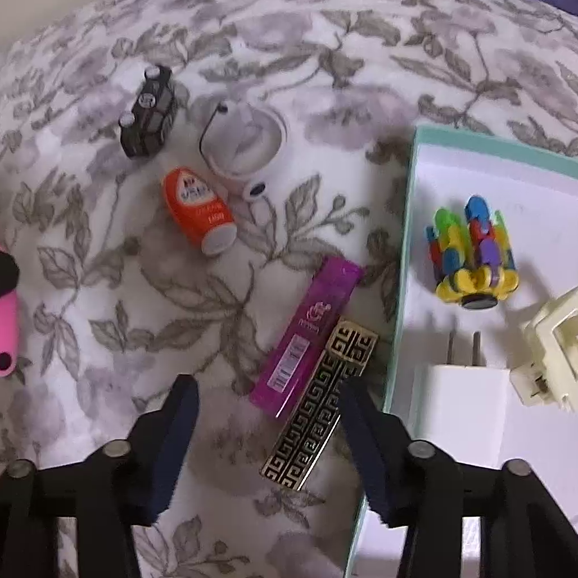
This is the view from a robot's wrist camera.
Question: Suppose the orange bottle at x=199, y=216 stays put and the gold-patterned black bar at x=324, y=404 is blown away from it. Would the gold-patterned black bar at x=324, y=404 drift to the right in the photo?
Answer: yes

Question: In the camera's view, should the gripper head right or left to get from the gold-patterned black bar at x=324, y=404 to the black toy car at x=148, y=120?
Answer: left

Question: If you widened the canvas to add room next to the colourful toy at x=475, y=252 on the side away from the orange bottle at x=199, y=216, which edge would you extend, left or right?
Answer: right

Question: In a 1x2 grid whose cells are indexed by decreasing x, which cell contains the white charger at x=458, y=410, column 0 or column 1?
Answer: column 0

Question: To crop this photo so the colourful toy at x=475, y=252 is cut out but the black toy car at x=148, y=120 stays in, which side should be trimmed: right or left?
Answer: right

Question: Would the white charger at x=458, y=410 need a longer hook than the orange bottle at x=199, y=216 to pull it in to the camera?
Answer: no

